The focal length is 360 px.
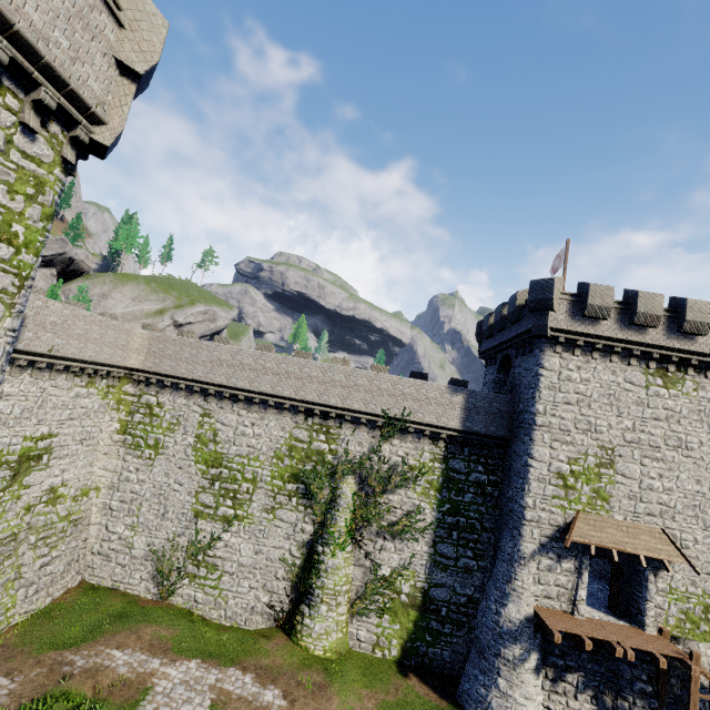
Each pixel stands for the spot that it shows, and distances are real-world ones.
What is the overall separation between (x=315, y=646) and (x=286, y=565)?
4320mm

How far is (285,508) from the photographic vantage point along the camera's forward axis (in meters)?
22.0

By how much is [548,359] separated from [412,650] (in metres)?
18.5

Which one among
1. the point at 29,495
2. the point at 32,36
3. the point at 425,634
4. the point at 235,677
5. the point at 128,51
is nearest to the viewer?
the point at 32,36

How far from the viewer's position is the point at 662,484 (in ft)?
61.0

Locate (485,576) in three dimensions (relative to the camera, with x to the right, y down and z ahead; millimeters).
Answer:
(7722, 13112, 21031)

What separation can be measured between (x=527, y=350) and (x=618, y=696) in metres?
17.6

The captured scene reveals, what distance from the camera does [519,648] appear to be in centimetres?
1730

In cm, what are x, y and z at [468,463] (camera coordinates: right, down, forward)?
(704, 670, 2198)

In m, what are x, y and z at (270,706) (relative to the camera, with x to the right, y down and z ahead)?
(-3.80, 15.72, 15.90)

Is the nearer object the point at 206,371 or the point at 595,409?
the point at 595,409

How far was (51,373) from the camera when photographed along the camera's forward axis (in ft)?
59.1

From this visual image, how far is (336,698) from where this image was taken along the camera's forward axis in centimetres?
1720

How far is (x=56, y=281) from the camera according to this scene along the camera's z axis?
173 feet

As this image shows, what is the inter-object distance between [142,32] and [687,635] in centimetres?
3211

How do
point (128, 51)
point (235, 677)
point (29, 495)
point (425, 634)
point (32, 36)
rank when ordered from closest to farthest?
point (32, 36) < point (128, 51) < point (235, 677) < point (29, 495) < point (425, 634)

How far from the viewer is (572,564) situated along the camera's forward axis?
1822 cm

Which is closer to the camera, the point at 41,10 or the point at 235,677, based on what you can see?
the point at 41,10

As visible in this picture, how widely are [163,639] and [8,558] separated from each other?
333 inches

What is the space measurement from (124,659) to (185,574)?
5.14 meters

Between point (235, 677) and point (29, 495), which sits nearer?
point (235, 677)

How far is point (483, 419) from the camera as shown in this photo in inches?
860

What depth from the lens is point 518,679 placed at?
17094 mm
